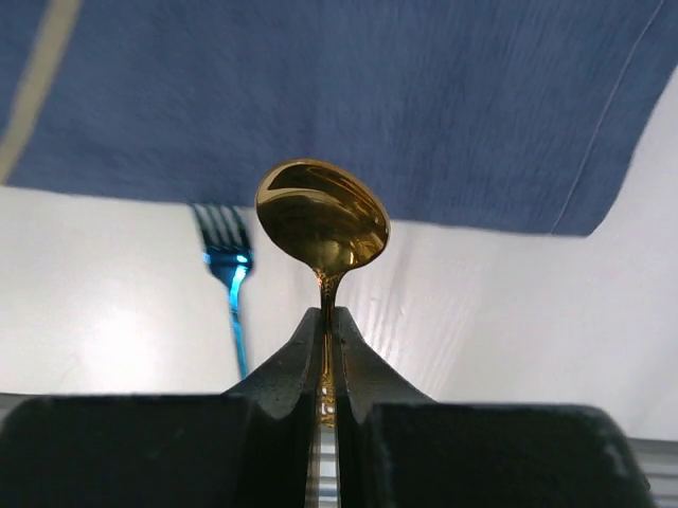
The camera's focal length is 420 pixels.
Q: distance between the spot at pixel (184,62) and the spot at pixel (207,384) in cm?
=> 18.7 centimeters
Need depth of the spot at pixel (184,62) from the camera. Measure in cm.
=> 15.6 centimeters
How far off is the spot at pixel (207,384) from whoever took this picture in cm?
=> 25.9 centimeters
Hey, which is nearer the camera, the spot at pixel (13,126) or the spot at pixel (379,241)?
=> the spot at pixel (379,241)
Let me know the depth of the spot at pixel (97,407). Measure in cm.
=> 3.3 centimeters
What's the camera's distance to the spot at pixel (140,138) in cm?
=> 17.1 centimeters
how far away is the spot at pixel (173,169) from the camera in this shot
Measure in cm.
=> 17.9 centimeters
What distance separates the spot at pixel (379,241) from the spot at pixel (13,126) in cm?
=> 15.8 centimeters
